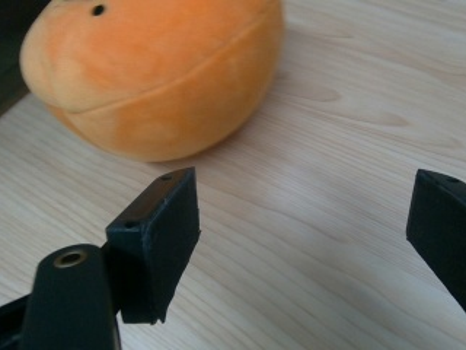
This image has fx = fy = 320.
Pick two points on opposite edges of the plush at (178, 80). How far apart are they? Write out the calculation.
Physical size: about 12.8 cm
Edges: (25, 80), (270, 80)
Apparent size = 270 - 25 = 245 px
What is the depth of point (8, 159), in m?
0.215
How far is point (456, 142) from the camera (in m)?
0.205
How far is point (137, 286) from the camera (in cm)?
6.7
